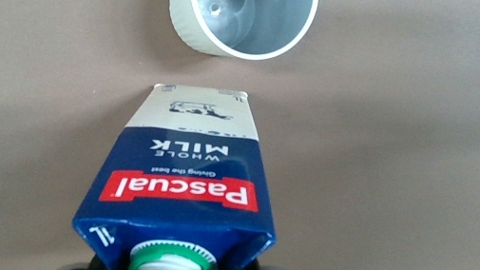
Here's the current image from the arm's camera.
[request] How far must the fingertips go to be at the milk at pixel (181,184)? It may not be in the frame, in which case answer "skip".
[reply] 1.8 inches
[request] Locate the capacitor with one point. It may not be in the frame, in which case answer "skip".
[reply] skip
